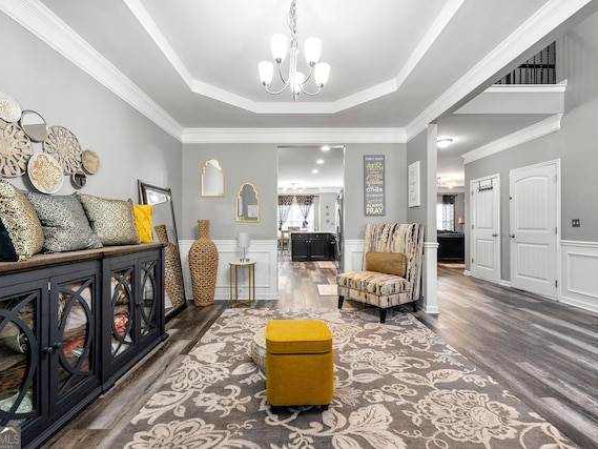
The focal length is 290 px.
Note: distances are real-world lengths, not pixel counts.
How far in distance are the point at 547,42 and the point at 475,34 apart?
475mm

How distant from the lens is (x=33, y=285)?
1.33 meters

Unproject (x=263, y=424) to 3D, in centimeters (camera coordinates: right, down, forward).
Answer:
(-20, 111, 159)

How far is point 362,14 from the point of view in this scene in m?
2.12

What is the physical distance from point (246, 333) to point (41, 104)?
8.00 feet

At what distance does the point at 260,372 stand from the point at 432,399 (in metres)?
1.16

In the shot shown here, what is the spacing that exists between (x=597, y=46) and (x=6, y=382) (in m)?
6.23

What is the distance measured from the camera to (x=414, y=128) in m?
3.94

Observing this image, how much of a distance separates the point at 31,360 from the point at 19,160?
115cm

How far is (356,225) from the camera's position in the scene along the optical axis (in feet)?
14.1

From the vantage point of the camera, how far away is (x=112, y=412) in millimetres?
1656

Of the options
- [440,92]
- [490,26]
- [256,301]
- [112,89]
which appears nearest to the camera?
[490,26]

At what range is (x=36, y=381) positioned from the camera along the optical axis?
1.34 metres

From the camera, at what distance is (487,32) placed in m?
2.12

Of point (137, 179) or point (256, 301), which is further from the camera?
point (256, 301)

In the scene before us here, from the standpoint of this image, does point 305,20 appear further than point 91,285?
Yes

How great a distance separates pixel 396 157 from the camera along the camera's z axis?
4.27 metres

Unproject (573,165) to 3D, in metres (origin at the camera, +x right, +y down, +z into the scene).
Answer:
(3.67, -0.79, 3.98)

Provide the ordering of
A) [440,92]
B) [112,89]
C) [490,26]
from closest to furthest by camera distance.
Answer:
[490,26]
[112,89]
[440,92]

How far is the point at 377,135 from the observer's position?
424cm

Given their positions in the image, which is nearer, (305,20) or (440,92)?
(305,20)

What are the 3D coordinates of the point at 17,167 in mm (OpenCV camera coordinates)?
(-1661, -334, 1640)

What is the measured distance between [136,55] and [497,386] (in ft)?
12.0
